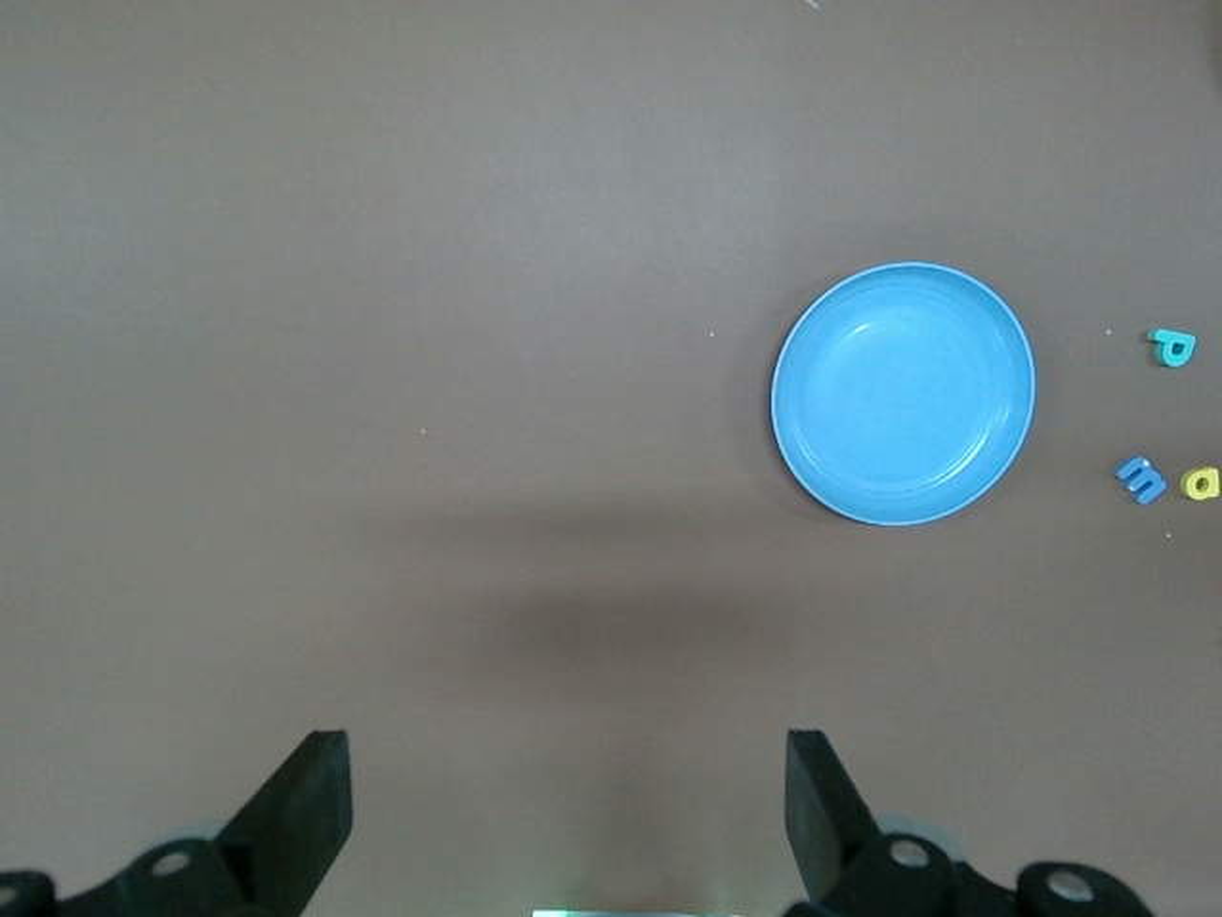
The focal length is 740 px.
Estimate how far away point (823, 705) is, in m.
0.620
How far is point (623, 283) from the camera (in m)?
0.563
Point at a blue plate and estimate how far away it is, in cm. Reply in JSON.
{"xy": [905, 371], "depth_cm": 56.7}
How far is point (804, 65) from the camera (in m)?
0.533
